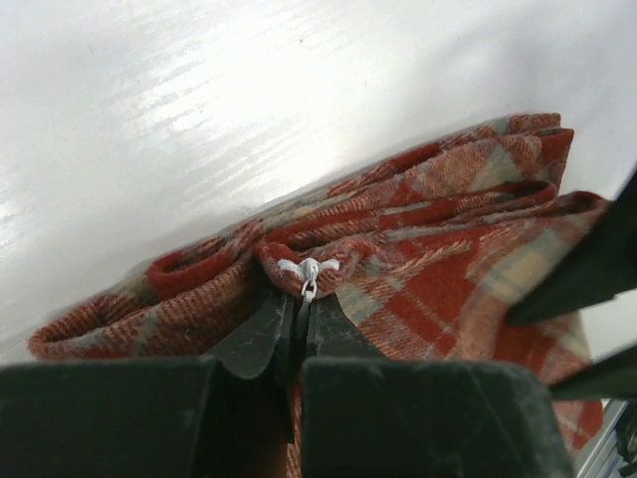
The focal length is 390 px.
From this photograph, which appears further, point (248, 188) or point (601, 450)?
point (601, 450)

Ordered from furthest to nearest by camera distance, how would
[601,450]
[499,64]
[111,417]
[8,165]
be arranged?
[601,450] > [499,64] > [8,165] > [111,417]

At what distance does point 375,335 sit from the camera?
16.4 cm

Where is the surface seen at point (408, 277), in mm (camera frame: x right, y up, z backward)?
(38, -14, -169)

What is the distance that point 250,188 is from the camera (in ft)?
0.466

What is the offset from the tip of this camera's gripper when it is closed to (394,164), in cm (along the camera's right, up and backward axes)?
(3.9, 5.2, -2.7)

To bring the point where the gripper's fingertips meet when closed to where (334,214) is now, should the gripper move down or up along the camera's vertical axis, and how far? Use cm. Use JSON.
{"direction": "up", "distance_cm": 2.8}

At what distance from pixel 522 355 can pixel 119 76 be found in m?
0.232

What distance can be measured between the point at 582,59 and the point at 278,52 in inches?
8.89

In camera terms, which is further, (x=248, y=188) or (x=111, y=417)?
(x=248, y=188)

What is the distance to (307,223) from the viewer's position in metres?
0.149

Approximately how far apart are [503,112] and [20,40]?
0.704 feet

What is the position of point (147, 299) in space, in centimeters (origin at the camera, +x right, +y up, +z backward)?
(-5.7, -1.8, -12.7)

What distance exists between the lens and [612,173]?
12.11 inches

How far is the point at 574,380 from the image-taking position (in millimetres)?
179

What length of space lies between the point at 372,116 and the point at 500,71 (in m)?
0.093

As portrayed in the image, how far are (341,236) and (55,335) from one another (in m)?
0.100

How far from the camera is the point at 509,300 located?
0.676 feet

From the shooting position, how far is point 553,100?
242 millimetres

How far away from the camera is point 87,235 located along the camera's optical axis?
0.116m

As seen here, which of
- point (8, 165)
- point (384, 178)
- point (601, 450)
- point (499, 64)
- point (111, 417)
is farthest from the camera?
point (601, 450)

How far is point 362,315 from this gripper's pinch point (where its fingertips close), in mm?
28

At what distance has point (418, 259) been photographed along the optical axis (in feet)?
0.524

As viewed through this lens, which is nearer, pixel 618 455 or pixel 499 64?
pixel 499 64

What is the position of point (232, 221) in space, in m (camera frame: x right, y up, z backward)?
(-0.032, 0.008, -0.141)

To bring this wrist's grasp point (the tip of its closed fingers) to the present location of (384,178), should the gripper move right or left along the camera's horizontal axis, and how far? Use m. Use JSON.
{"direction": "right", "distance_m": 0.034}

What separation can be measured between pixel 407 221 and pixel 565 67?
0.170 meters
